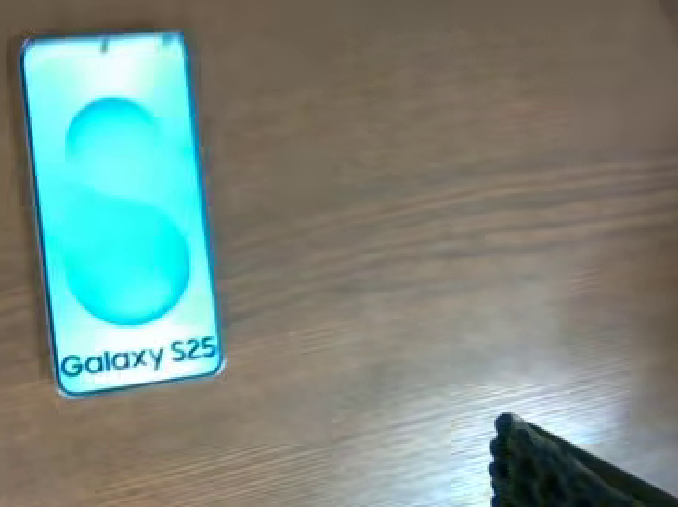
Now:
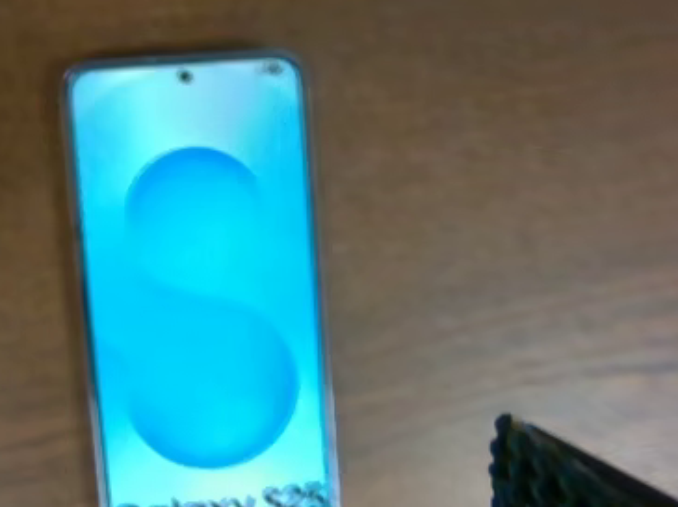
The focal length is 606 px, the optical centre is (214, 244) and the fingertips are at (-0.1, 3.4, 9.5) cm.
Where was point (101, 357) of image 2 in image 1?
[49, 246]
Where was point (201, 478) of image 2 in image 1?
[124, 333]
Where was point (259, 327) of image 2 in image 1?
[163, 225]
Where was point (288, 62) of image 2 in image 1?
[178, 35]
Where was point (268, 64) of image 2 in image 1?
[163, 37]
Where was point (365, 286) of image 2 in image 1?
[240, 197]
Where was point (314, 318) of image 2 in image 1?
[202, 220]
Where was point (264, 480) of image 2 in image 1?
[170, 335]
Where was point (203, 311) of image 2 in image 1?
[123, 213]
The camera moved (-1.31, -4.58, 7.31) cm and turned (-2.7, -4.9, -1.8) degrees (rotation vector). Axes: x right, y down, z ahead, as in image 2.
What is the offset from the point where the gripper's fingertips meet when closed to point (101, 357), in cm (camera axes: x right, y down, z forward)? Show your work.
Match in image 1: (49, 246)
Lens distortion: small
Corrected for the turn = (49, 246) rotated by (2.7, 4.9, 1.8) degrees = (104, 213)
Shift in y = 213 - 357 = -144 px
Pixels from centre = 213 - 244 = -31 px
Depth = (focal length * move down - pixels from centre * move ahead) / shift = (606 * (-4.58) - (-31) * 7.31) / (-144) = (-2775.48 - (-226.61)) / (-144) = -2548.87 / (-144) = 17.7 cm
Right of the camera = (x - centre x) * depth / focal length = (101 - 214) * 17.7 / 606 = -3.3 cm
Down from the camera = (y - centre y) * depth / focal length = (357 - 244) * 17.7 / 606 = 3.3 cm
Offset = (right, down, depth) - fingertips = (-3.3, 3.3, 17.7) - (-0.1, 3.4, 9.5) = (-3.2, -0.1, 8.2) cm
Between the fingers? no
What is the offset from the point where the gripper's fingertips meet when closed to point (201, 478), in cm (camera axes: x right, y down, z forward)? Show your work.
Match in image 1: (124, 333)
Lens distortion: small
Corrected for the turn = (124, 333) rotated by (2.7, 4.9, 1.8) degrees = (175, 301)
Shift in y = 301 - 478 = -177 px
Pixels from centre = 301 - 244 = 57 px
Depth = (focal length * move down - pixels from centre * move ahead) / shift = (606 * (-4.58) - 57 * 7.31) / (-177) = (-2775.48 - 416.67) / (-177) = -3192.15 / (-177) = 18.0 cm
Right of the camera = (x - centre x) * depth / focal length = (201 - 214) * 18.0 / 606 = -0.4 cm
Down from the camera = (y - centre y) * depth / focal length = (478 - 244) * 18.0 / 606 = 7.0 cm
Offset = (right, down, depth) - fingertips = (-0.4, 7.0, 18.0) - (-0.1, 3.4, 9.5) = (-0.3, 3.6, 8.5) cm
Between the fingers? no
